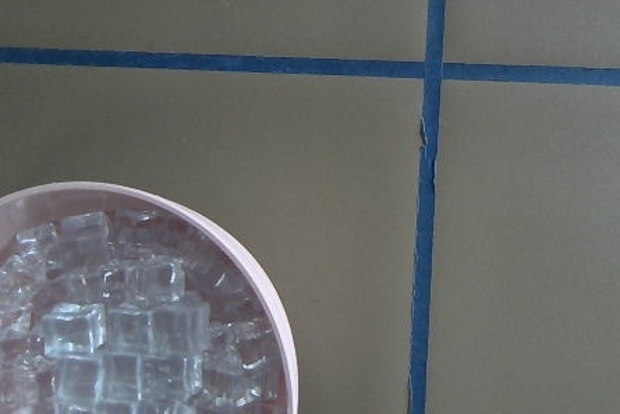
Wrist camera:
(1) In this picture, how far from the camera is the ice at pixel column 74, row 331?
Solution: I'd estimate 33 centimetres.
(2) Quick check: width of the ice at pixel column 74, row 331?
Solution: Maybe 3 centimetres.
